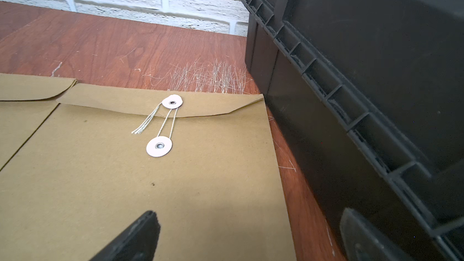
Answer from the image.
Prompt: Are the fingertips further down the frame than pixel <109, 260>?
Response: No.

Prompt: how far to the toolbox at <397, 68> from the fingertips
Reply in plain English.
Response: About 10.7 cm.

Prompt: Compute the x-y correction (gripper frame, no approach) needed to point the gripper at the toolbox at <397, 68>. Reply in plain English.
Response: Move 7.7 cm to the right and 6.5 cm up.

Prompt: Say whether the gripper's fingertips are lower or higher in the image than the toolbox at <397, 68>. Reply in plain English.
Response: In the image, the gripper's fingertips appear lower than the toolbox at <397, 68>.

